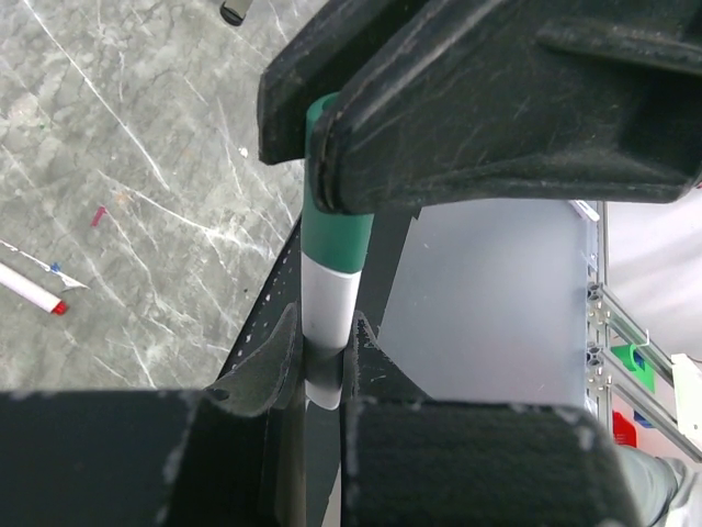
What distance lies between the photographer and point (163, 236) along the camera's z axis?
322mm

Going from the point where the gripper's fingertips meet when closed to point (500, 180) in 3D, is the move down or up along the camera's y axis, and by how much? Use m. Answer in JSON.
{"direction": "up", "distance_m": 0.031}

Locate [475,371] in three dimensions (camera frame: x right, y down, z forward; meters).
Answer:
(0.144, 0.121, 0.491)

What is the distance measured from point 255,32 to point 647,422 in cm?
85.6

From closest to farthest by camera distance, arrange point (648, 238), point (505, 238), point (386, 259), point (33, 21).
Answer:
1. point (33, 21)
2. point (386, 259)
3. point (505, 238)
4. point (648, 238)

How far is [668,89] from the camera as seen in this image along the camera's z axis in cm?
7.6

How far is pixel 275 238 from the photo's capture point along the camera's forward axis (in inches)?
15.01

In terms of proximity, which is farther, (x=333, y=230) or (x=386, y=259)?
(x=386, y=259)

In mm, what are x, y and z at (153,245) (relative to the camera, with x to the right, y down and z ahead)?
(-145, -15, 315)

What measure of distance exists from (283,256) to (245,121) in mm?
132

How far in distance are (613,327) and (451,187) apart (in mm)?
825

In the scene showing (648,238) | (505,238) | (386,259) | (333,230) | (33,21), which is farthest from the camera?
(648,238)

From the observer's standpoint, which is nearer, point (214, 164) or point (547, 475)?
point (547, 475)

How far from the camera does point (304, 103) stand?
0.06 meters

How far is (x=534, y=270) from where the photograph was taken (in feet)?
2.09

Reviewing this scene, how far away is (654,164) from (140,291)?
0.996 ft

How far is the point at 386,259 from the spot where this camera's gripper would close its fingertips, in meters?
0.30

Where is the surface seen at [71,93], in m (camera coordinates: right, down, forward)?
(-0.203, -0.126, 0.310)

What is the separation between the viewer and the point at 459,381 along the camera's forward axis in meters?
0.47

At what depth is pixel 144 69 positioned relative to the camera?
350 mm

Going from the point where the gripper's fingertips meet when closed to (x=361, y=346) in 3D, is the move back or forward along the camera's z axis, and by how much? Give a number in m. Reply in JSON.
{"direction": "back", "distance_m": 0.044}

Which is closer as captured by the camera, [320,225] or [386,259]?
[320,225]

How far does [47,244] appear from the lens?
27.5 cm

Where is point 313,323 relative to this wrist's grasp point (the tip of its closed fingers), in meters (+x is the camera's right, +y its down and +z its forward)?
(-0.003, -0.003, -0.042)

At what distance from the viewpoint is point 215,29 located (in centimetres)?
40.5

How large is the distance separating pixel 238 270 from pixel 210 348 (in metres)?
0.07
